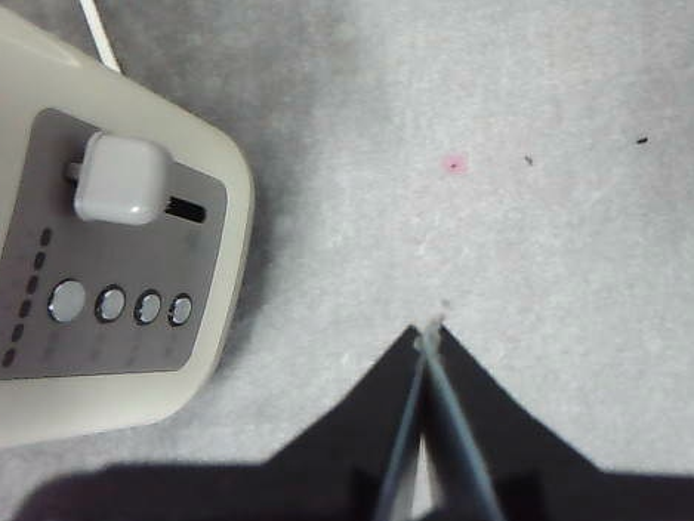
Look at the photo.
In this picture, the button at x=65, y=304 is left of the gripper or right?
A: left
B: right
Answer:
A
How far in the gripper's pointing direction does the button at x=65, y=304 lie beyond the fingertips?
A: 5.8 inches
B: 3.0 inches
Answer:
B
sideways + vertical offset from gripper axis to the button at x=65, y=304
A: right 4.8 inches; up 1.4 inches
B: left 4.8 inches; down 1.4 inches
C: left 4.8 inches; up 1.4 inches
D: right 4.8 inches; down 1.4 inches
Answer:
B
